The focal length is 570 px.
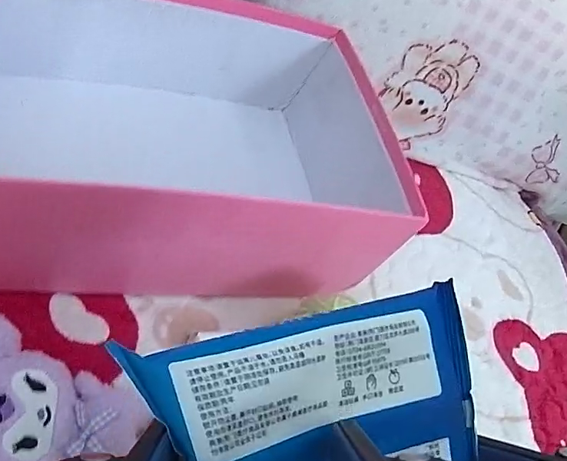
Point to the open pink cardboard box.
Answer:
[170,248]

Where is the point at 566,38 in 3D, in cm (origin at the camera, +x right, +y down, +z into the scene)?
(30.5, -21.4, 54.3)

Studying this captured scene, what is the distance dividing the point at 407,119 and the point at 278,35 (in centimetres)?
17.8

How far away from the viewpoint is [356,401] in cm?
16.1

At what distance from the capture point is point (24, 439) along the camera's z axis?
250 millimetres

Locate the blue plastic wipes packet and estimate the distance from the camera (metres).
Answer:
[308,409], 0.152 metres

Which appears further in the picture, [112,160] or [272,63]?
[272,63]

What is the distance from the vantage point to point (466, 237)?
581 millimetres

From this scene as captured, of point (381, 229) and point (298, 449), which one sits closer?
point (298, 449)

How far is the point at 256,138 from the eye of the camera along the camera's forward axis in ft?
1.665

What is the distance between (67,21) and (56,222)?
20.2 cm

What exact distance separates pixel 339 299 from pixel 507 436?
0.632 ft

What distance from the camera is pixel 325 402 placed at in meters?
0.156

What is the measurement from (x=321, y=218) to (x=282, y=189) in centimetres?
14.8

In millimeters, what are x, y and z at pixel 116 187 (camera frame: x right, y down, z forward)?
(-81, -22, 271)

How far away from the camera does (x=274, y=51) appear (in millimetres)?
482

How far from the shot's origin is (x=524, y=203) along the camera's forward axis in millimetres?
703

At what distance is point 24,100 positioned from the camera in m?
0.415

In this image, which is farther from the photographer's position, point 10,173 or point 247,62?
point 247,62
